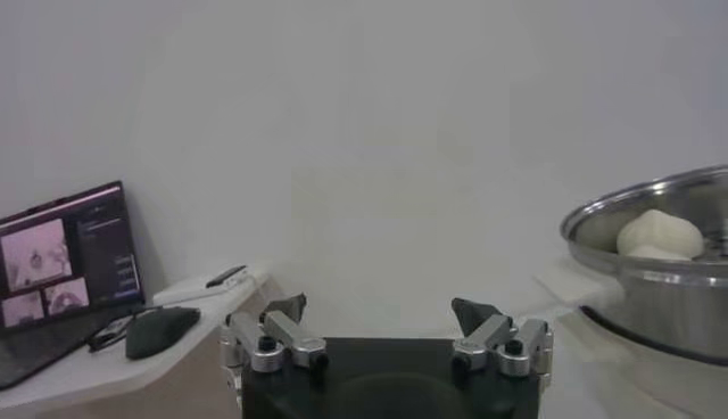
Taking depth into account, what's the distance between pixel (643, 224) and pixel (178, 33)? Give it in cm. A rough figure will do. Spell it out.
seventy-nine centimetres
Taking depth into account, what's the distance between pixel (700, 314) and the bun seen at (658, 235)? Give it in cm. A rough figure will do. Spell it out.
seventeen centimetres
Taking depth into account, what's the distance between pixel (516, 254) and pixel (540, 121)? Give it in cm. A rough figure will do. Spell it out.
twenty-three centimetres
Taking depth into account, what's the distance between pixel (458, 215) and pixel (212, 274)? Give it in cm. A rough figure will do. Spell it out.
forty-eight centimetres
